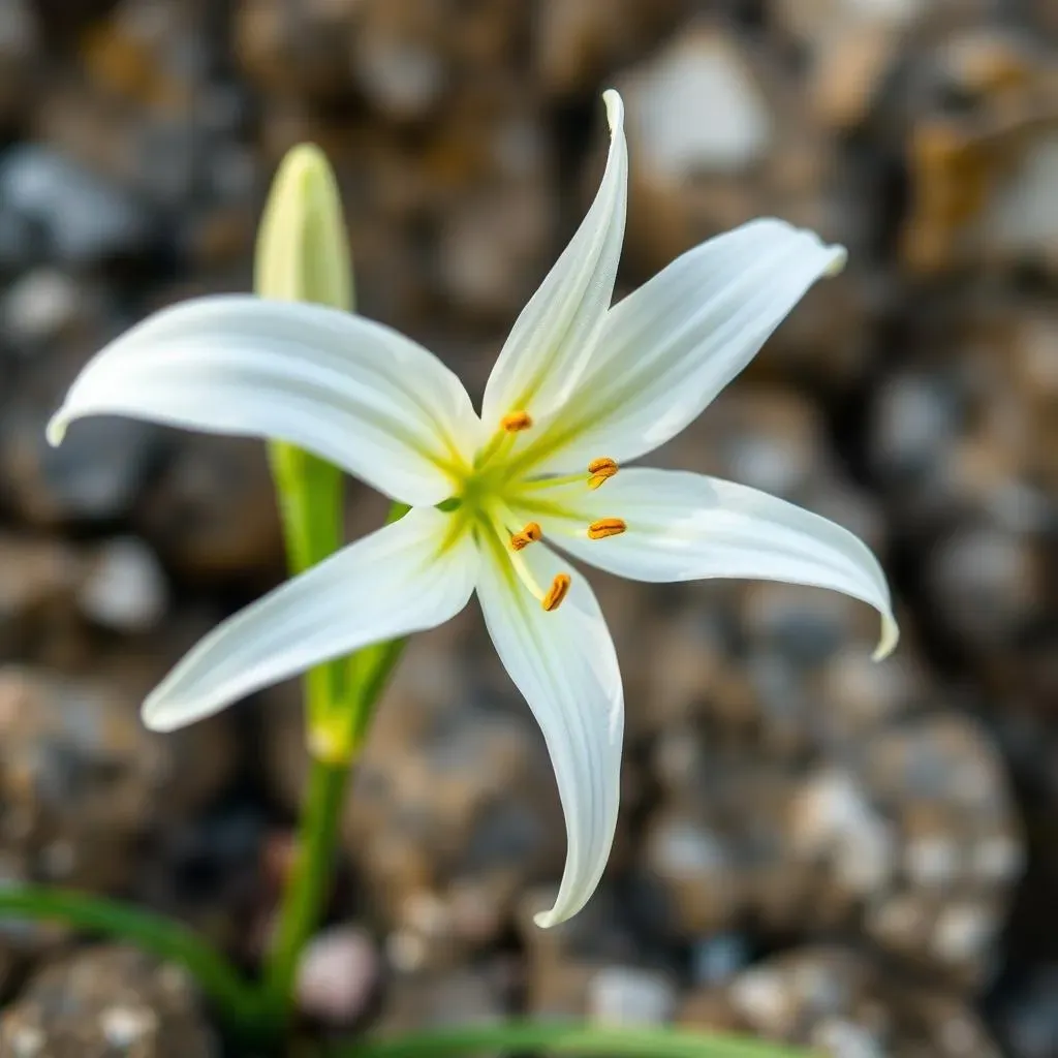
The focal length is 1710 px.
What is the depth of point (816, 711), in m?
0.220
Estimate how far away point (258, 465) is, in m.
0.227
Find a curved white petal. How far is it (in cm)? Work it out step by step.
Position in the image: (290, 387)
Edges: (99, 352), (477, 426)
Size in the image = √((477 - 99)² + (426 - 352)²) = 385 px
Actual size ≈ 3.0 cm
Distance = focal length × actual size / size in the image = 1710 × 3.0 / 385 = 13.3 cm
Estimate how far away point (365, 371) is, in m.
0.140
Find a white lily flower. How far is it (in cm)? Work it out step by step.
Position in the image: (499, 478)
Edges: (55, 440), (868, 548)
Size in the image = √((868 - 55)² + (548 - 440)²) = 820 px
Actual size ≈ 7.0 cm
Distance = focal length × actual size / size in the image = 1710 × 7.0 / 820 = 14.6 cm
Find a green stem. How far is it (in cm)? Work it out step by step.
Position in the image: (306, 882)
Edges: (274, 1022), (334, 764)
Size in the image = √((334 - 274)² + (1022 - 764)²) = 265 px
Actual size ≈ 2.7 cm
Distance = focal length × actual size / size in the image = 1710 × 2.7 / 265 = 17.4 cm
